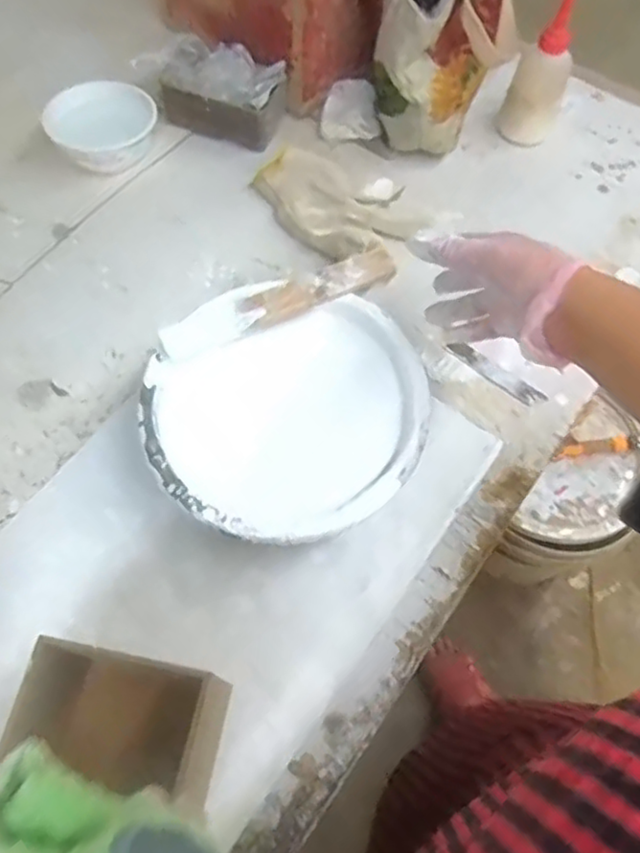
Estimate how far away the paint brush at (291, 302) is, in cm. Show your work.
Edge pixels: (159, 344), (392, 257)
Physical size parallel to the image plane ≈ 20.5 cm
Size in pixels = √((392 − 159)² + (344 − 257)²) = 249 px
Focal length ≈ 660 px
Depth = focal length × physical size ÷ size in pixels = 660 × 20.5 ÷ 249 = 54.3 cm
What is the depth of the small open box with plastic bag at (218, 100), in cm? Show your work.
Edge pixels: (131, 61), (284, 108)
Physical size parallel to the image plane ≈ 17.6 cm
Size in pixels = √((284 − 131)² + (108 − 61)²) = 160 px
Depth = focal length × physical size ÷ size in pixels = 660 × 17.6 ÷ 160 = 72.6 cm
